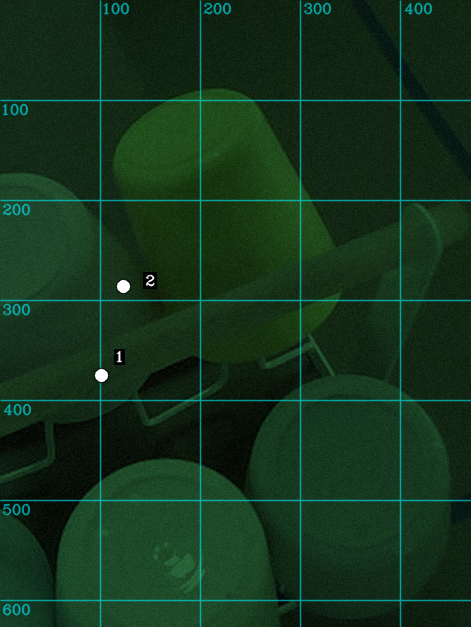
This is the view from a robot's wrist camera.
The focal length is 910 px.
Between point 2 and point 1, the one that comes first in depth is point 1.
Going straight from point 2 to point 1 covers 2.5 in.
